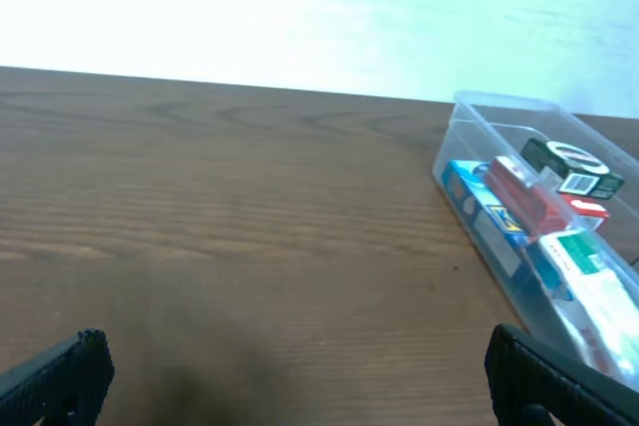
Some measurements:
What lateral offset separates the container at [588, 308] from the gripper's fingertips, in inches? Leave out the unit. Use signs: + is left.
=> -8.1
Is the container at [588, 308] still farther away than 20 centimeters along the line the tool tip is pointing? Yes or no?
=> no
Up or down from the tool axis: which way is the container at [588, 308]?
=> down
